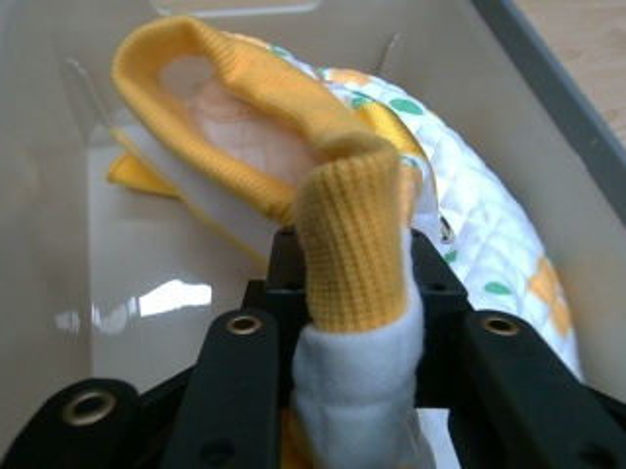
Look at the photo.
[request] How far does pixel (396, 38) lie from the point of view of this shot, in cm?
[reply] roughly 22.5 centimetres
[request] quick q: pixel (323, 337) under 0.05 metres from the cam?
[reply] no
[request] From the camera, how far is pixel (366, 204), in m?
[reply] roughly 0.064 metres
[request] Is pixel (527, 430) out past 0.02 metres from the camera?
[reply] yes
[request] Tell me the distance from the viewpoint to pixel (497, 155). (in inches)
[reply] roughly 7.0 inches
